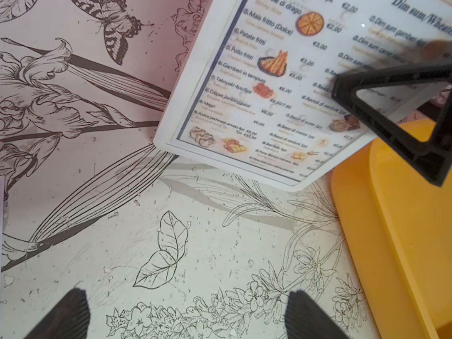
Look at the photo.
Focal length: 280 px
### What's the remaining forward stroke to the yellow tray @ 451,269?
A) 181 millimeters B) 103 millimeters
A

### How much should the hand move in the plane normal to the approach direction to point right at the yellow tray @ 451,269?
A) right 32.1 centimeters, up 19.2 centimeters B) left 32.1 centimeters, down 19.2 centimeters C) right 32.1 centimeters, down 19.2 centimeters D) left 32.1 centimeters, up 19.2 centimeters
C

